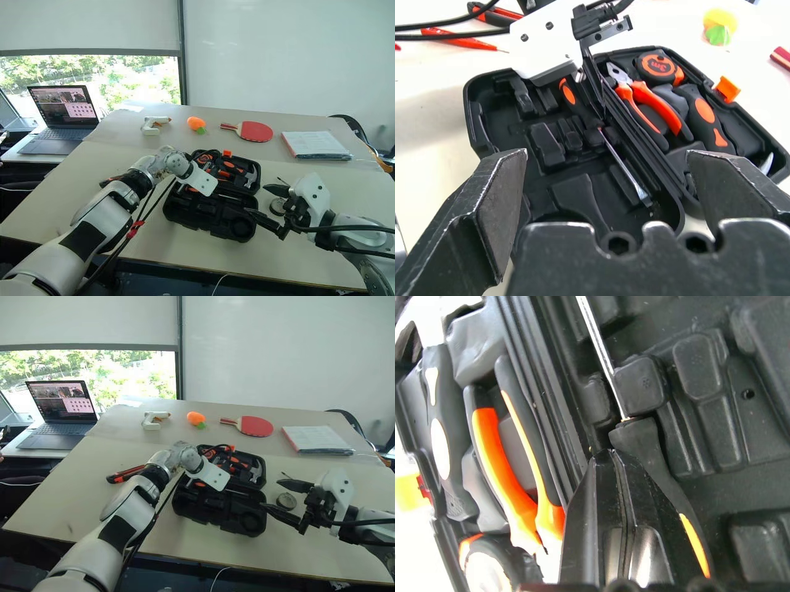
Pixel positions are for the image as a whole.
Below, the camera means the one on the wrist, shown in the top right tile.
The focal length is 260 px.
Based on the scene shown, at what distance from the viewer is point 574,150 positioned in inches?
9.36

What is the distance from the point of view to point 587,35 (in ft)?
0.65

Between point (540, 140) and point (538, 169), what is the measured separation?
29mm

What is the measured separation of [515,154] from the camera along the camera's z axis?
89 mm

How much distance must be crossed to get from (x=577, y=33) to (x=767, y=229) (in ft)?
0.61

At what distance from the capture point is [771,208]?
0.192 feet

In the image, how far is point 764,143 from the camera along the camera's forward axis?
0.27 m

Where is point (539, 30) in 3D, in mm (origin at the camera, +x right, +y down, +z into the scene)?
(-42, -94, 206)

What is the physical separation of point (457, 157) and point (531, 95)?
0.10 metres

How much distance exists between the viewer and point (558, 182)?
21.9 cm

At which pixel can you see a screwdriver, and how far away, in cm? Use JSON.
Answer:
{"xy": [568, 93], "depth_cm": 27.6}

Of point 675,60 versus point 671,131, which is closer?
point 671,131

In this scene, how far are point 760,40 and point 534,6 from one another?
18.06 inches

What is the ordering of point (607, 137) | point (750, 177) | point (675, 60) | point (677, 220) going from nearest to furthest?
point (750, 177) → point (677, 220) → point (607, 137) → point (675, 60)

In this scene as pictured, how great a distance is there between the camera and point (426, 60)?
326 mm

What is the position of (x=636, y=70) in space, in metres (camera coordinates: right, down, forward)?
(0.055, -0.097, 0.325)

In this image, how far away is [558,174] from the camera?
0.740 feet

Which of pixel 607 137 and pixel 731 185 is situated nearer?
pixel 731 185
